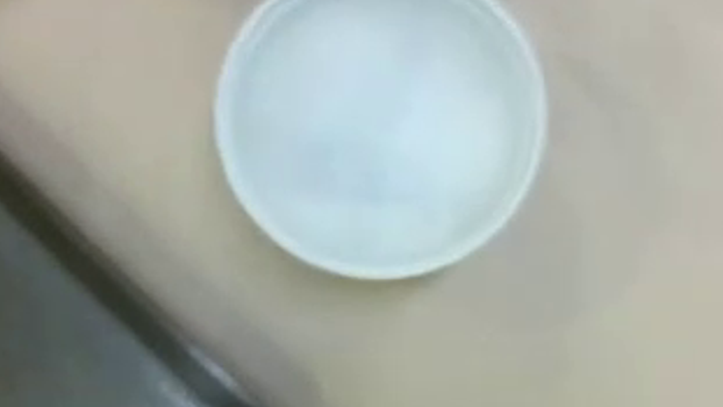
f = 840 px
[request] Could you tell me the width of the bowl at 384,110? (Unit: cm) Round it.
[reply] I'd say 13 centimetres.
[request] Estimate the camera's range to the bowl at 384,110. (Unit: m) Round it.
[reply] Estimated at 0.32 metres.
